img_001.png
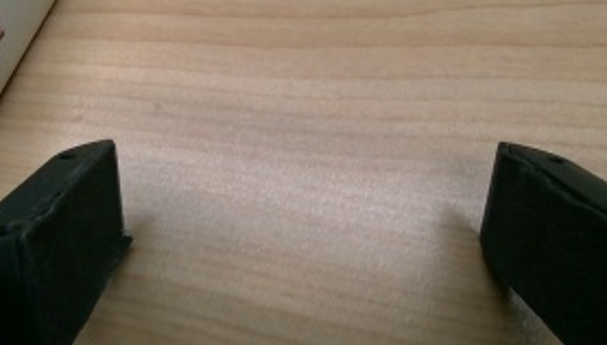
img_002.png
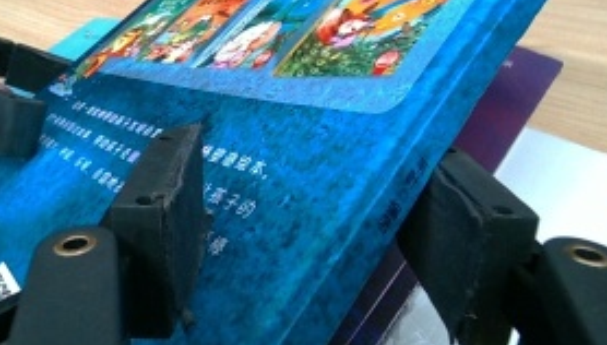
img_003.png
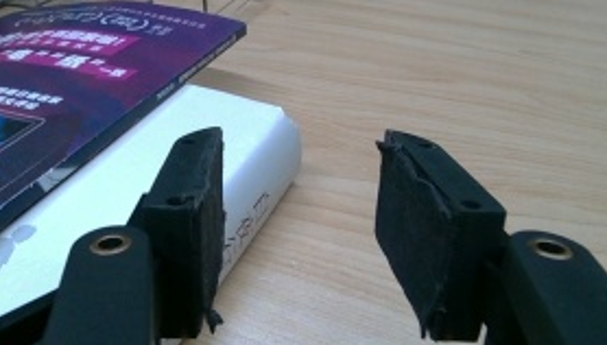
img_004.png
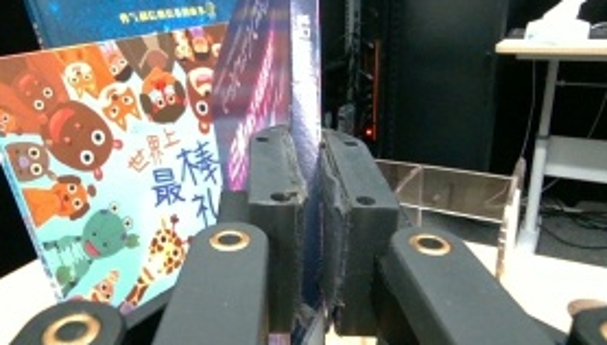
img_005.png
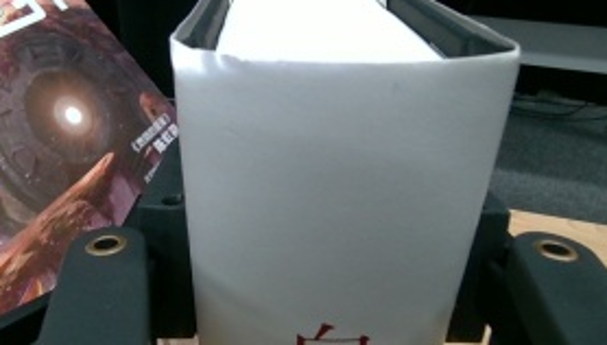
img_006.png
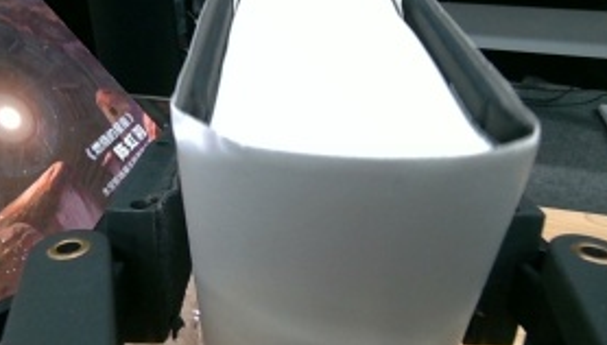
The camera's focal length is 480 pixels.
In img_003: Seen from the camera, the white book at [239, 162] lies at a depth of one hundred seventy-five millimetres.
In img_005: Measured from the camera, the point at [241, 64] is fifty-three millimetres away.
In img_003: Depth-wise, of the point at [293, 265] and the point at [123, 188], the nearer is the point at [123, 188].
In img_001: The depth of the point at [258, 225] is one hundred four millimetres.
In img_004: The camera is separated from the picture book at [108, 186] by three hundred two millimetres.
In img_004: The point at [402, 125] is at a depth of two thousand forty-seven millimetres.
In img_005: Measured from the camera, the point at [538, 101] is one thousand nine hundred forty-two millimetres away.
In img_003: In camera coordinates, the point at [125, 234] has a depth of seventy-one millimetres.
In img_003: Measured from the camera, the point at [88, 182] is one hundred sixty-one millimetres away.
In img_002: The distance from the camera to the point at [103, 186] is one hundred thirty-six millimetres.
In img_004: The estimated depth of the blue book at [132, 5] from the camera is three hundred forty-five millimetres.
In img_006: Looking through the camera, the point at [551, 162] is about one thousand five hundred thirty-four millimetres away.
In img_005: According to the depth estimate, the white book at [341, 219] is sixty-one millimetres from the camera.
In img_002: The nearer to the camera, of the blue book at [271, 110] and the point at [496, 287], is the point at [496, 287].
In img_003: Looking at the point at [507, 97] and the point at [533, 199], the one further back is the point at [507, 97].
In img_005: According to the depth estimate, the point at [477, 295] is eighty-three millimetres from the camera.
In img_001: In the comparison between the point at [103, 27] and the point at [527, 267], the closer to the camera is the point at [527, 267].
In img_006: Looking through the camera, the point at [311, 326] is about sixty-seven millimetres away.
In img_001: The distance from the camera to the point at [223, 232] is one hundred three millimetres.
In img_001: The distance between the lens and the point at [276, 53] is one hundred twenty-four millimetres.
